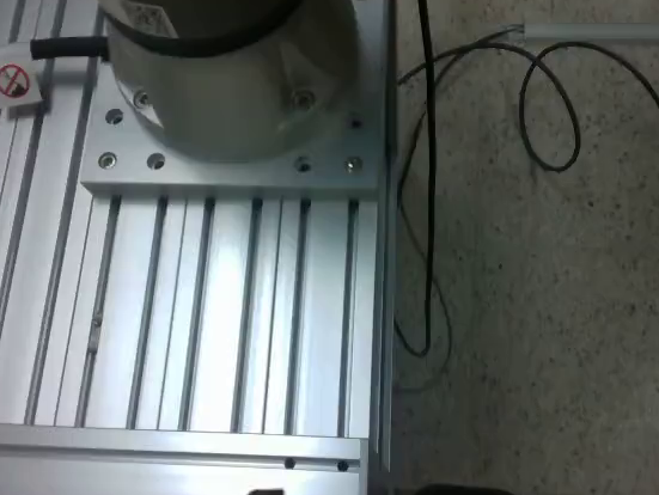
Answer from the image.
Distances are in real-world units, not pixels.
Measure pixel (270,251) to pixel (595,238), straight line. 93.3 centimetres
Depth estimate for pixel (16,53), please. 47.8 centimetres
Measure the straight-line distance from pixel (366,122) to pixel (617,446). 89.6 centimetres
